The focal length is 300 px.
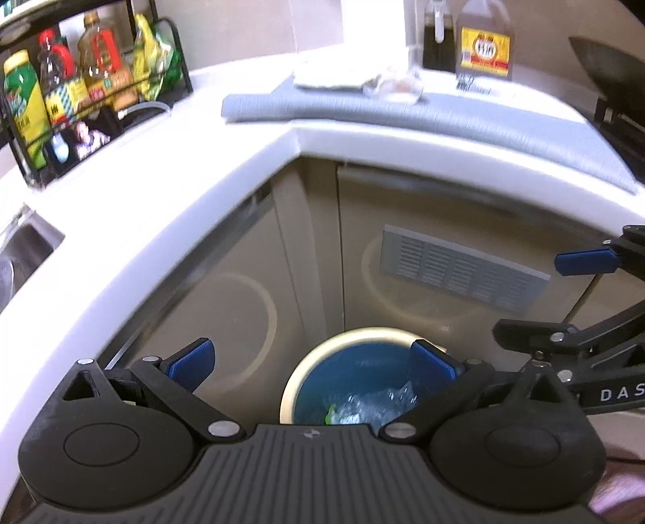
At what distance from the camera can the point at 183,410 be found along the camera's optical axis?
6.6 cm

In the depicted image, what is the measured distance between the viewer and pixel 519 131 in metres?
0.22

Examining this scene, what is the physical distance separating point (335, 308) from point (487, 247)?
0.31 meters

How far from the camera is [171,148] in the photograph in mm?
317

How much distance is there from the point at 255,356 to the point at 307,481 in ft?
1.19

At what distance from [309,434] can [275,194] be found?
0.992 feet

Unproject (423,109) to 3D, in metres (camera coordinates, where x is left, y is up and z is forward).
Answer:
(-0.106, 0.156, 0.252)

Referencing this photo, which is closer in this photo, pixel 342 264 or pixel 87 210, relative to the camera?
pixel 87 210

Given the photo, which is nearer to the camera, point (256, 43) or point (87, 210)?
point (87, 210)

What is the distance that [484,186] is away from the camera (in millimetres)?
248

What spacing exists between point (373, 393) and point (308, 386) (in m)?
0.18

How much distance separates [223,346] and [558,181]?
15.12 inches

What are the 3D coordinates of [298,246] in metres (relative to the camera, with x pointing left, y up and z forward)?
(0.023, 0.031, 0.417)

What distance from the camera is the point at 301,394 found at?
45.0 centimetres

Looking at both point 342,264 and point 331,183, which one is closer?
point 331,183

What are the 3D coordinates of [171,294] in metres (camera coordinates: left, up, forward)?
(0.120, -0.021, 0.231)

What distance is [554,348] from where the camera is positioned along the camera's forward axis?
0.10m

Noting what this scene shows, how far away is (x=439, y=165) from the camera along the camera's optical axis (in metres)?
0.26

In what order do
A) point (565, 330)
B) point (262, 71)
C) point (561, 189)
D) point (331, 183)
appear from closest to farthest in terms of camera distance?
point (565, 330)
point (561, 189)
point (331, 183)
point (262, 71)

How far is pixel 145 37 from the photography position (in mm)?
396

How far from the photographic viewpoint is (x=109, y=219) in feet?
0.72

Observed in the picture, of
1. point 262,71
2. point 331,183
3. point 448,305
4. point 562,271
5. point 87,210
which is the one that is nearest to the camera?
point 562,271

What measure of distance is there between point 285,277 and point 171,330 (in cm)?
19.3
